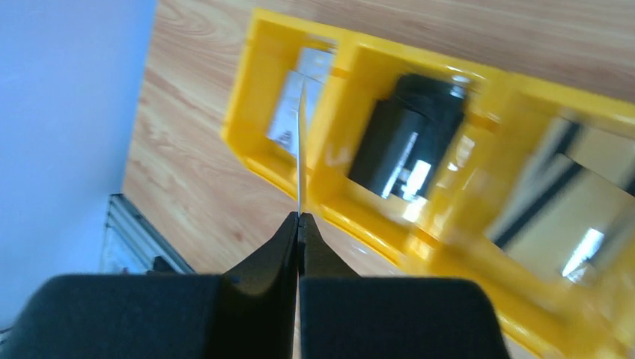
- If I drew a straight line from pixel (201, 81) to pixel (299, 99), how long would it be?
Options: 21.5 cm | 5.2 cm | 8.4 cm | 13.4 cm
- 21.5 cm
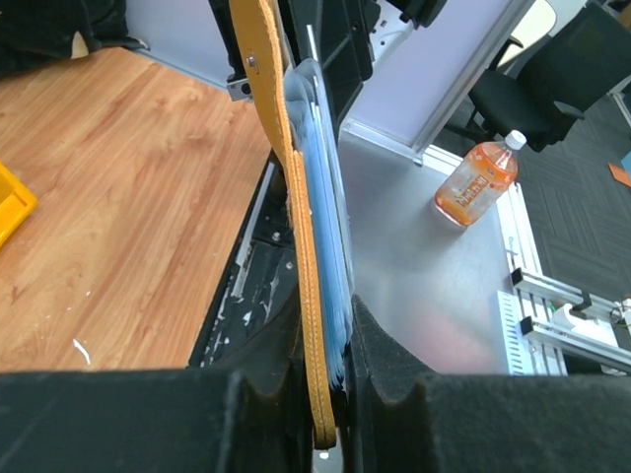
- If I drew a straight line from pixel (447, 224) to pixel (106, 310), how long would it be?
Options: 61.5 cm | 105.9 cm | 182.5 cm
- 61.5 cm
